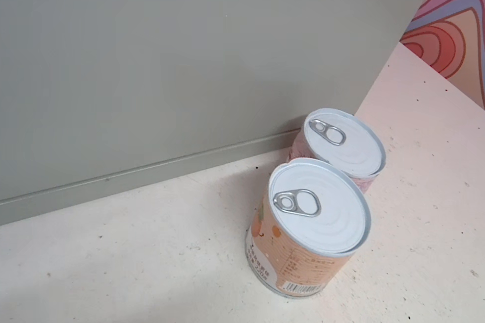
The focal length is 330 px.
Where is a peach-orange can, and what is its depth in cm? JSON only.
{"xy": [309, 228], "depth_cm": 21.1}
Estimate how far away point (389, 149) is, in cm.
39.9
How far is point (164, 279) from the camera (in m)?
0.225
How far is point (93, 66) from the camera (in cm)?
17.4
